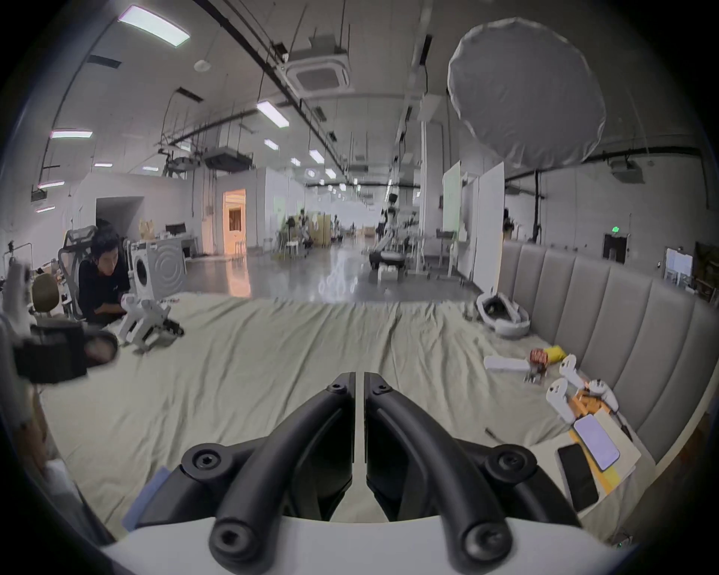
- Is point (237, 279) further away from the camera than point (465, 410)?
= Yes
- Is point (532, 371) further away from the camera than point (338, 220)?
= No
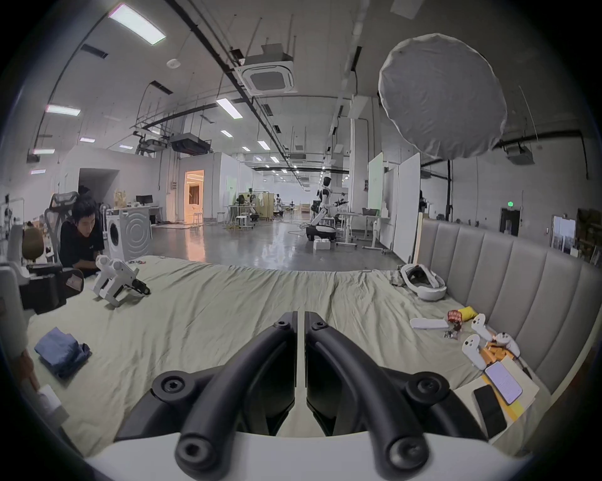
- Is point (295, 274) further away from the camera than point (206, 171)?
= No
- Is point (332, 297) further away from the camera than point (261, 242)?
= No
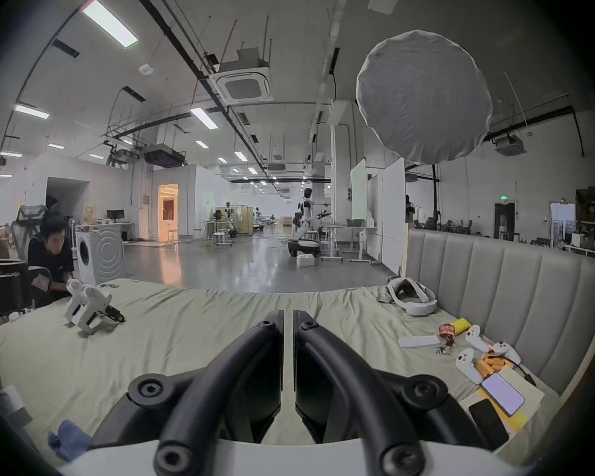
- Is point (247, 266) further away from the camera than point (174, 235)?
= No
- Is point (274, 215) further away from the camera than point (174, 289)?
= Yes
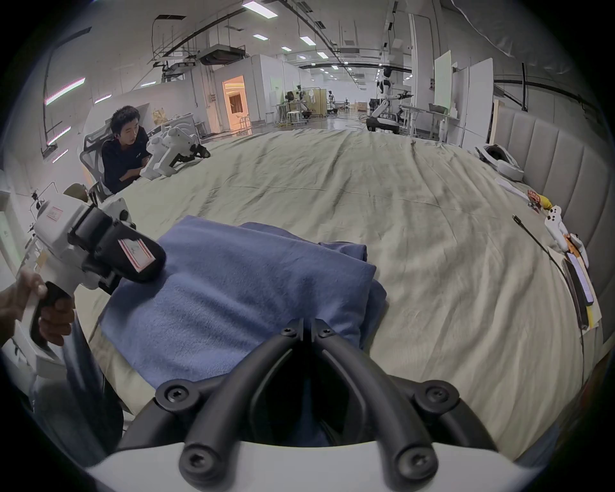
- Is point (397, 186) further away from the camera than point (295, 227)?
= Yes
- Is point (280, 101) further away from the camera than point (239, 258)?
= Yes
